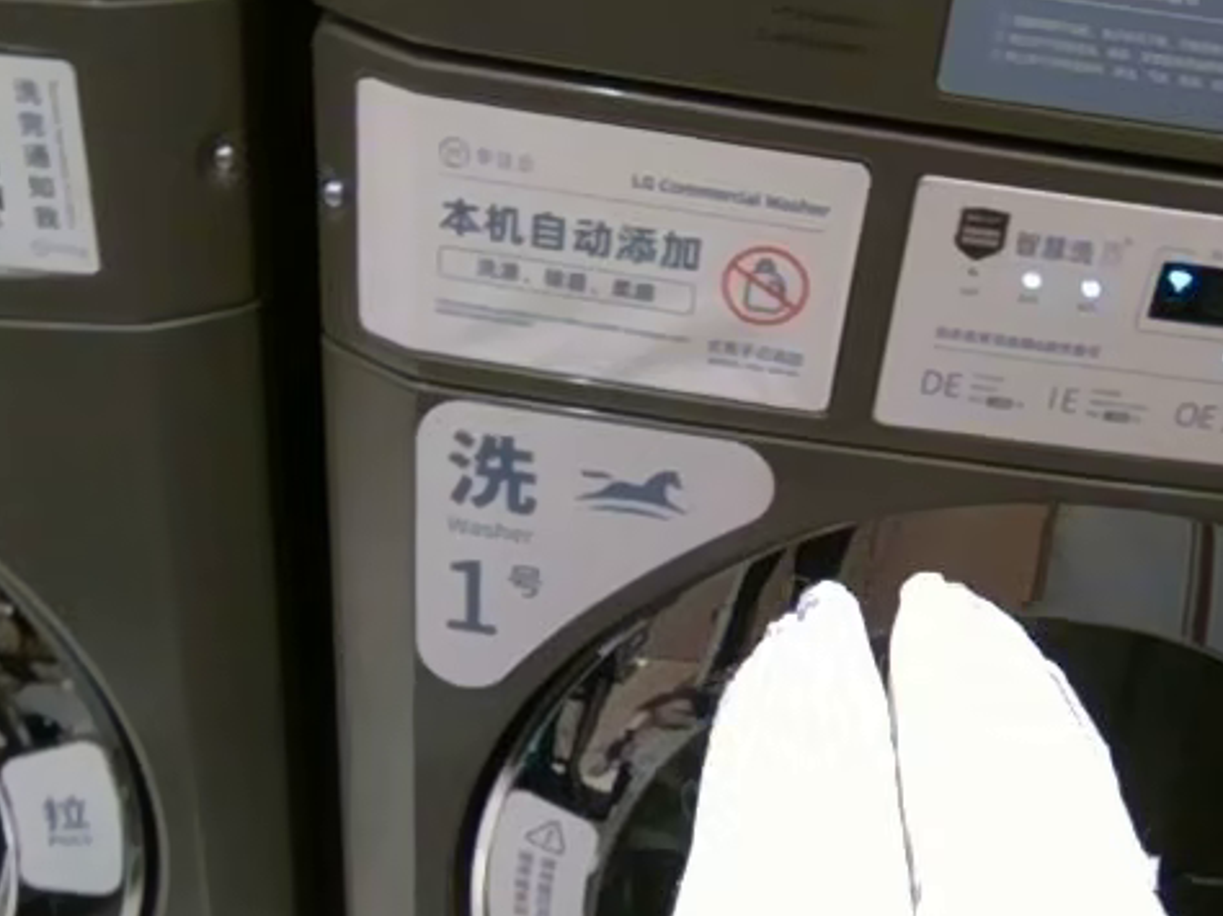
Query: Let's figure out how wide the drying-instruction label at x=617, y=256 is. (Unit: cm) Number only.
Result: 10
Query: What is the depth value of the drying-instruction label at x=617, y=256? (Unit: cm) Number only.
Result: 64
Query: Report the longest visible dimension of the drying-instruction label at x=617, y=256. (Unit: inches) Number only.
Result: 7
